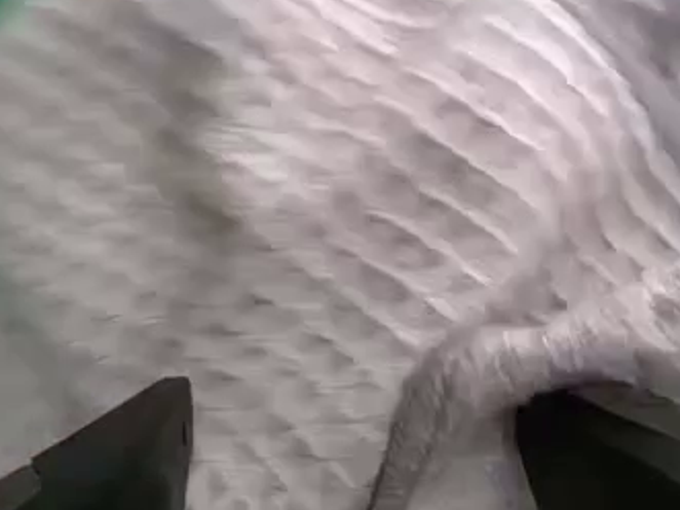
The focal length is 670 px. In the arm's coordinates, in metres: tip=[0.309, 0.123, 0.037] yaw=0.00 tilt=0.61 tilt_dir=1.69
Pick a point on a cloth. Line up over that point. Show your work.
Cloth: pixel (288, 188)
Where the gripper would land: (358, 409)
Error right in the image ≈ -0.013 m
Error up in the image ≈ 0.040 m
Image right, in the arm's axes = (cos(yaw), sin(yaw)) = (cos(0.00), sin(0.00)) = (1.000, 0.000)
Image up, in the arm's axes = (-sin(yaw), cos(yaw)) = (0.000, 1.000)
Move = error right * image right + error up * image up = -0.013 * (1.000, 0.000) + 0.040 * (0.000, 1.000) = (-0.013, 0.040) m
Goal = tip + move = (0.309, 0.123) + (-0.013, 0.040) = (0.296, 0.163) m
Distance to move = sqrt((-0.013)^2 + 0.040^2) = 0.042 m
Already lined up (within 0.02 m)? 0.042 >= 0.02, so no
